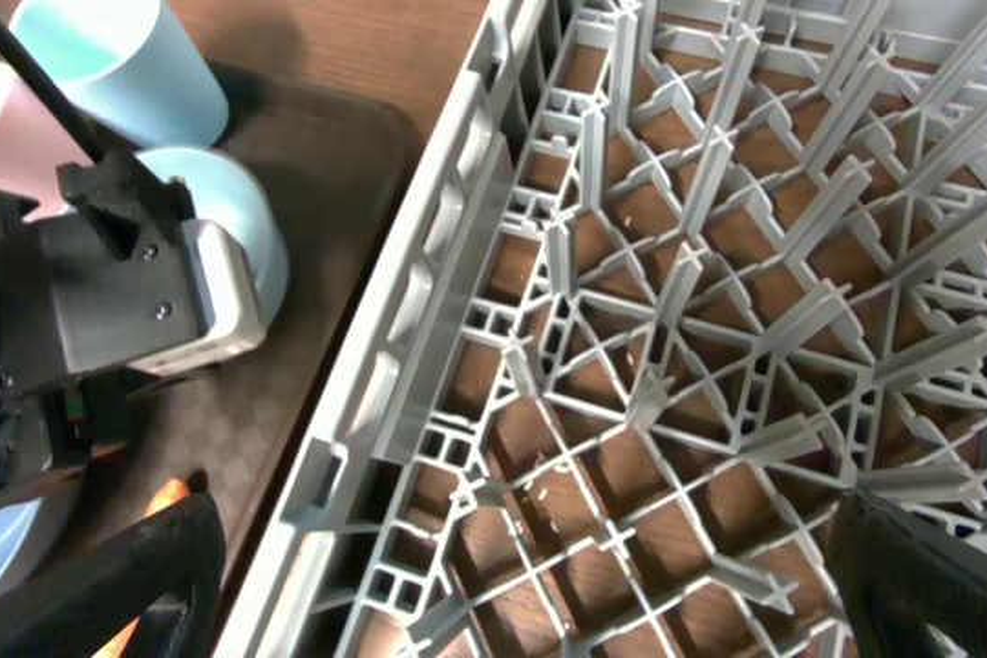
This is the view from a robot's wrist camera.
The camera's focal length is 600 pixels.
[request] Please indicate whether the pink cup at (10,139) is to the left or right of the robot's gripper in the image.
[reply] Left
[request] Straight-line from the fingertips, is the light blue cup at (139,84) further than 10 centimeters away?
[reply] Yep
